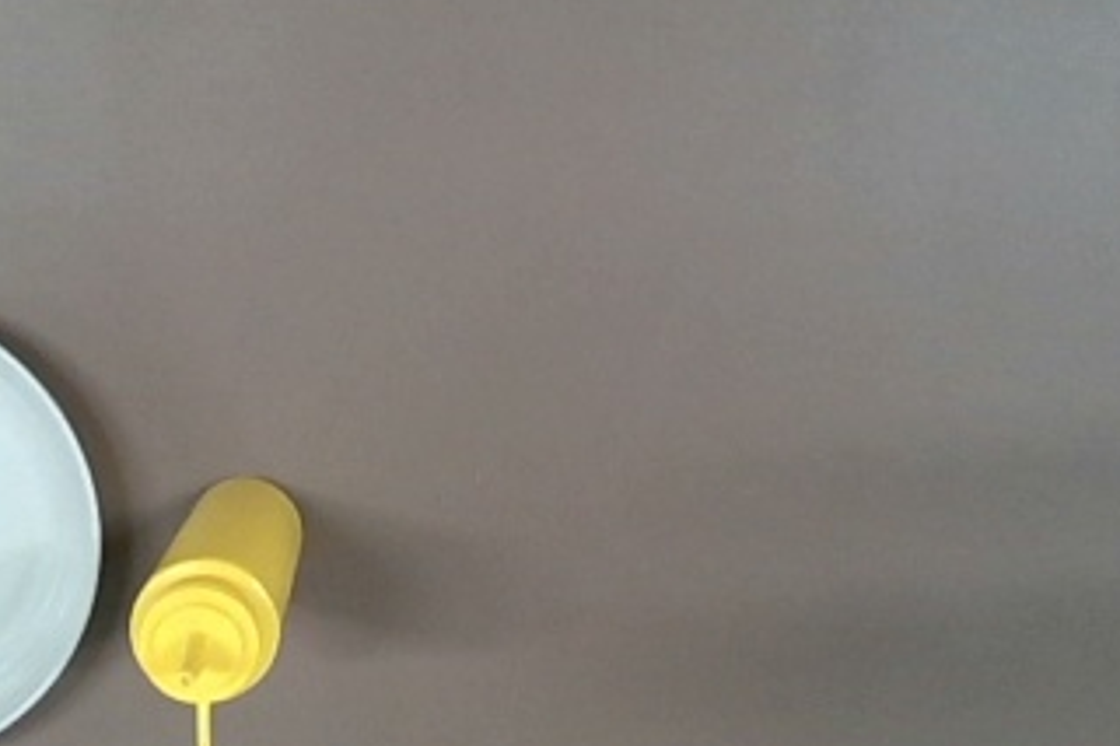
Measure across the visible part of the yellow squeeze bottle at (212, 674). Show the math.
True size ≈ 3.7 cm
Edge pixels: (137, 659), (254, 683)
Size in pixels = √((254 - 137)² + (683 - 659)²) = 119 px
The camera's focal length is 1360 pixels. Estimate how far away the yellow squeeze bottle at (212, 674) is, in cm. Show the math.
Distance = focal length · true size / size in pixels = 1360 · 3.7 / 119 = 42.3 cm
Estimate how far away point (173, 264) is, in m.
0.56
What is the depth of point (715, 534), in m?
0.57
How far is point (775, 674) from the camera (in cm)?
57.5
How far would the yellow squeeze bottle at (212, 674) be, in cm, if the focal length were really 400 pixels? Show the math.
Distance = focal length · true size / size in pixels = 400 · 3.7 / 119 = 12.4 cm
